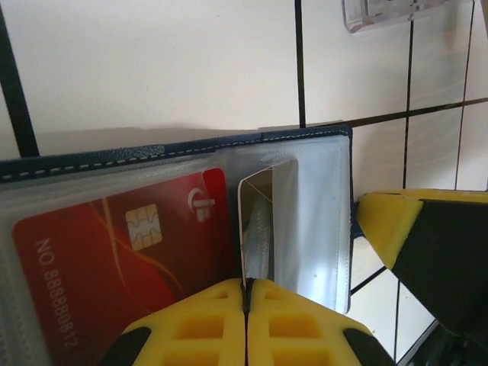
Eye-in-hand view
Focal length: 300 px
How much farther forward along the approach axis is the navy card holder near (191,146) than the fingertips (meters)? Close to 0.023 m.
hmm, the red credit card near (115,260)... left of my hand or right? I'd say left.
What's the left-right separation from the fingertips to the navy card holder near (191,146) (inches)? Probably 0.7 in left.
